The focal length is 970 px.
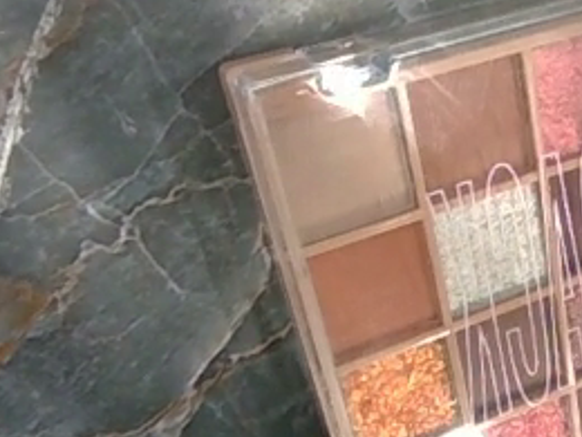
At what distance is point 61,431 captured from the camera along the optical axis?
0.140 metres

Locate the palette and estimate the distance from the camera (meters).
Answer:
[556, 270], 0.150 meters

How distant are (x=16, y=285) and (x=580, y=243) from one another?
3.16 inches

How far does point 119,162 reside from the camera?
13.2 cm

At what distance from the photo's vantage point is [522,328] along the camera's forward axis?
15.2cm

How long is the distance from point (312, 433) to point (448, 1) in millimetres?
67

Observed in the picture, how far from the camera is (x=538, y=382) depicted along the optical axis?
0.511 ft

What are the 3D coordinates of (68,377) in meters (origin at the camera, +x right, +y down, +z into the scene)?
(-0.028, 0.021, 0.138)

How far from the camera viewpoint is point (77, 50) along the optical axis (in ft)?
0.415

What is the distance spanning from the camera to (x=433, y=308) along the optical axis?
0.480 ft

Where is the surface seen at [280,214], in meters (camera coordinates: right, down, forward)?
(-0.001, 0.000, 0.137)

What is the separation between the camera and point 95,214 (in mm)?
133

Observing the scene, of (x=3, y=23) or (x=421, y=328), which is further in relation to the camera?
(x=421, y=328)

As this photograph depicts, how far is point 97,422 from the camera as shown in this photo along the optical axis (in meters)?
0.141

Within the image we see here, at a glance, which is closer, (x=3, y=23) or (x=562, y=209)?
(x=3, y=23)

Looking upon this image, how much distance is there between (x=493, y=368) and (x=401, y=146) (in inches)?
1.59
